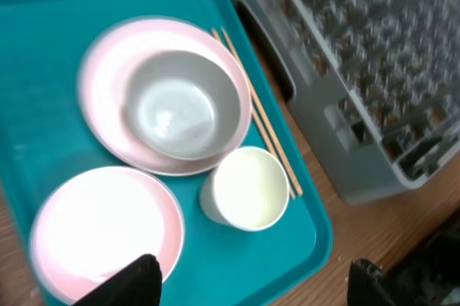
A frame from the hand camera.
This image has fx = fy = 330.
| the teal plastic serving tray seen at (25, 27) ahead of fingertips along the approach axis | 28.7 cm |
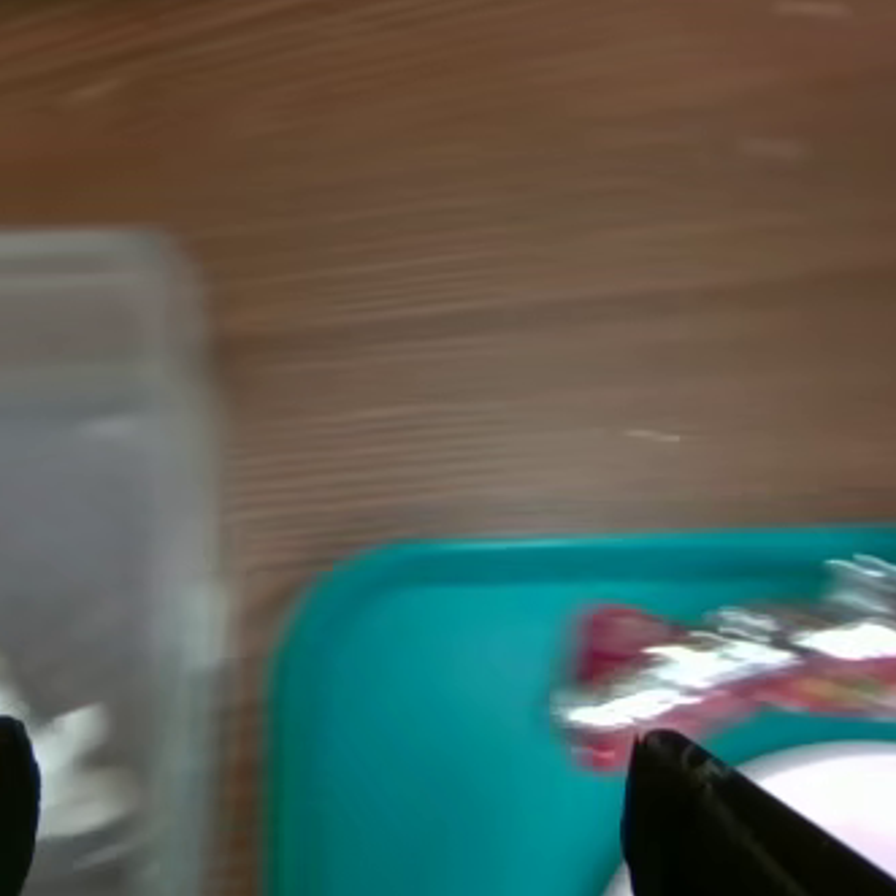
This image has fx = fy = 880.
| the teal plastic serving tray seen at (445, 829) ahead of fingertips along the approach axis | 12.5 cm |
